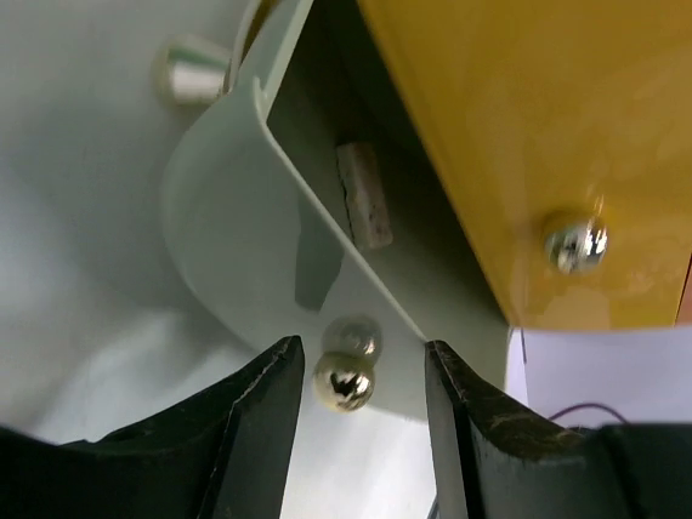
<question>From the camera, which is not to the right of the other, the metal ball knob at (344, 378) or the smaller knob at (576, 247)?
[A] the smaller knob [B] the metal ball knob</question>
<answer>[B]</answer>
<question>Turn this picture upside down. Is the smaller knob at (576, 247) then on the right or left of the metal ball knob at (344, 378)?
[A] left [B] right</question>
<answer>[A]</answer>
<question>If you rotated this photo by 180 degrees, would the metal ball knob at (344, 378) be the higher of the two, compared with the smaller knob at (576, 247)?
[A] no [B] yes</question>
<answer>[B]</answer>
